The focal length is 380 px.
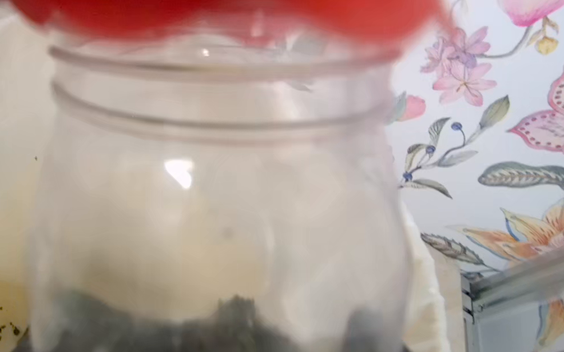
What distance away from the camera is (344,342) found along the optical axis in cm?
6.7

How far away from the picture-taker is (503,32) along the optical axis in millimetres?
467

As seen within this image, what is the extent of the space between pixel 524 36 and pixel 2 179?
1.715 feet

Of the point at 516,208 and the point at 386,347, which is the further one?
the point at 516,208

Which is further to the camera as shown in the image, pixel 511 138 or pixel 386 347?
pixel 511 138

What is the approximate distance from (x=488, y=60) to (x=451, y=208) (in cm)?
23.5

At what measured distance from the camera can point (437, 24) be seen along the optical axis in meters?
0.474

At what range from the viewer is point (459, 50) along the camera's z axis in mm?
490

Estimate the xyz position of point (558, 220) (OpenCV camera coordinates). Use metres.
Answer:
(0.362, 0.048, 0.623)

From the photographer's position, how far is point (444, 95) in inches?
20.96

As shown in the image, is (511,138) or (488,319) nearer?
(511,138)

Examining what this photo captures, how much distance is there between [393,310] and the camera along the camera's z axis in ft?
0.716

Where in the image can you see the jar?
(215, 203)

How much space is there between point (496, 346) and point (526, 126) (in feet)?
1.113

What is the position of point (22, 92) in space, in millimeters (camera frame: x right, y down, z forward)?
(-145, -43, 186)

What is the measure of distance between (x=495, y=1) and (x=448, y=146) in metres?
0.191

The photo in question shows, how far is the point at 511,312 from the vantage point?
2.323 ft

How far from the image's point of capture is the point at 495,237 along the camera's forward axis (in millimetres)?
669
